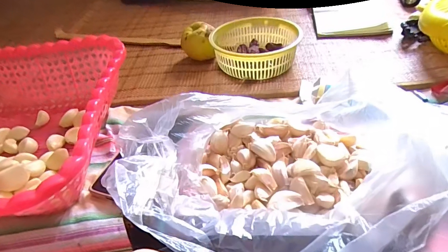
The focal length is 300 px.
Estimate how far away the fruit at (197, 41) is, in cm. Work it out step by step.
Edges: (198, 21), (198, 60)
Physical size ≈ 7.2 cm
Apparent size = 60 − 21 = 39 px
Distance = focal length × physical size ÷ apparent size = 300 × 7.2 ÷ 39 = 55.4 cm
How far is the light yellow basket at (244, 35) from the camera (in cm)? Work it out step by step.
Edges: (209, 37), (302, 37)
Physical size ≈ 16.6 cm
Apparent size = 302 − 209 = 93 px
Distance = focal length × physical size ÷ apparent size = 300 × 16.6 ÷ 93 = 53.5 cm
